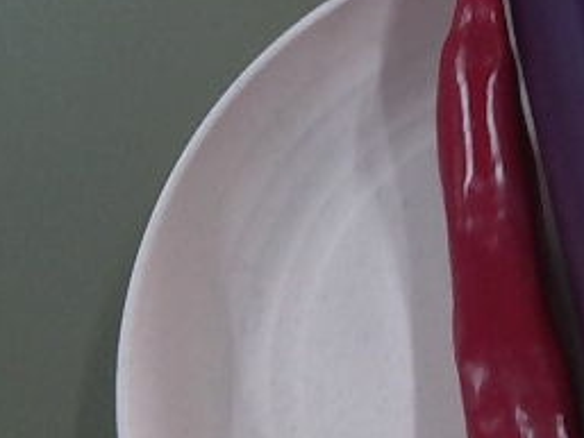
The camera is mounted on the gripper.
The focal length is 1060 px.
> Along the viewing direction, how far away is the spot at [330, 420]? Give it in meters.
0.262 meters
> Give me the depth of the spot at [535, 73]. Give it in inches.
9.3 inches
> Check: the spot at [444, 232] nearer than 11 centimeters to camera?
No
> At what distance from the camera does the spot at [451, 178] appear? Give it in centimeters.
25.4 centimeters
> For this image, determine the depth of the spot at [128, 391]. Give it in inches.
10.0 inches
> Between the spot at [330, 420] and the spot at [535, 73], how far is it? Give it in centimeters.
9.8 centimeters
